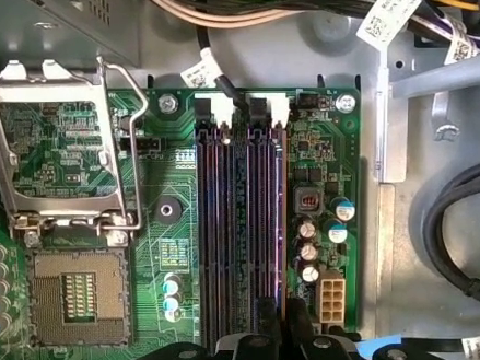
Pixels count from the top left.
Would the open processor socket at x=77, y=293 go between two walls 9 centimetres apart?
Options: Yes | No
Yes
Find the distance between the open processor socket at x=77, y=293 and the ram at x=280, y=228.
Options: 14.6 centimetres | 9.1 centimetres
9.1 centimetres
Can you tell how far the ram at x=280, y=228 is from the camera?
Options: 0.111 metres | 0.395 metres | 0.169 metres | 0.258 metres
0.169 metres
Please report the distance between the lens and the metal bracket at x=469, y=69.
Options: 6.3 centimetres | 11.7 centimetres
11.7 centimetres
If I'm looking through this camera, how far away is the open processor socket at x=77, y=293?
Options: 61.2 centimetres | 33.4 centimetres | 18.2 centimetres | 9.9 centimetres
18.2 centimetres
